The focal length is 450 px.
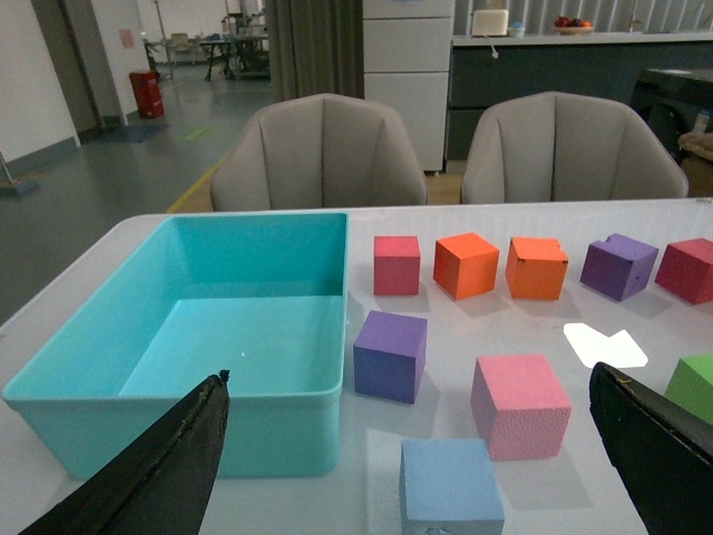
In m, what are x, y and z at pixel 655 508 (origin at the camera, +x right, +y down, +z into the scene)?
(0.055, 0.043, 0.081)

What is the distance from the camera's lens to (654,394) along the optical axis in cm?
8.6

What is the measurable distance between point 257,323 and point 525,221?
1.706 ft

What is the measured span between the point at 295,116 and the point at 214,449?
103.5 centimetres

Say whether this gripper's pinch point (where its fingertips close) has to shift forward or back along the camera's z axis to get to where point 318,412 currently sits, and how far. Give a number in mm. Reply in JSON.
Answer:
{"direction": "forward", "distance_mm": 211}

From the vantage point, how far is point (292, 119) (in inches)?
40.87

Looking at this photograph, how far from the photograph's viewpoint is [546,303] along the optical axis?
56.9cm

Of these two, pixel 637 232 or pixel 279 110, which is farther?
pixel 279 110

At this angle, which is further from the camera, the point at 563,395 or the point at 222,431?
the point at 563,395

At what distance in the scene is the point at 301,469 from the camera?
13.98 inches

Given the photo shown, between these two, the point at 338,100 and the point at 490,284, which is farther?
the point at 338,100

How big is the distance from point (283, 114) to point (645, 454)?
106.2 centimetres

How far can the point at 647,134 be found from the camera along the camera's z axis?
0.96m

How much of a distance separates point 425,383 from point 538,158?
0.77m

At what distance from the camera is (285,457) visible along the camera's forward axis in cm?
34.5

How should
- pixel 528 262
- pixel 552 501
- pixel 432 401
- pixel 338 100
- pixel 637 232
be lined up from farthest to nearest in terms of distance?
1. pixel 338 100
2. pixel 637 232
3. pixel 528 262
4. pixel 432 401
5. pixel 552 501

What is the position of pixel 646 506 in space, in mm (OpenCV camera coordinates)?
(55, 44, 83)

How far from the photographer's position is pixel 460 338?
51.7 centimetres

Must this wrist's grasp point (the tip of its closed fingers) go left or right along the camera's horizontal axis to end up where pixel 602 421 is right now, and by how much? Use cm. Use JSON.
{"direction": "right", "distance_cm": 4.4}

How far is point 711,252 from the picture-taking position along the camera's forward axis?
21.54 inches

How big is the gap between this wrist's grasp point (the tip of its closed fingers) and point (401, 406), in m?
0.34

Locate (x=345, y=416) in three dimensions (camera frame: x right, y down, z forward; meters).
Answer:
(-0.010, 0.134, 0.419)

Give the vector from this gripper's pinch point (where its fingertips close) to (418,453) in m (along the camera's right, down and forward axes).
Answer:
(0.034, 0.103, 0.206)

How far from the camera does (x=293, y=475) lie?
0.36 m

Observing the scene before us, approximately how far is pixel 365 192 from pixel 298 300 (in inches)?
19.75

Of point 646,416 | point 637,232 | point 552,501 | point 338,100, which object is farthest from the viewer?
point 338,100

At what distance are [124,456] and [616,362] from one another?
0.52 metres
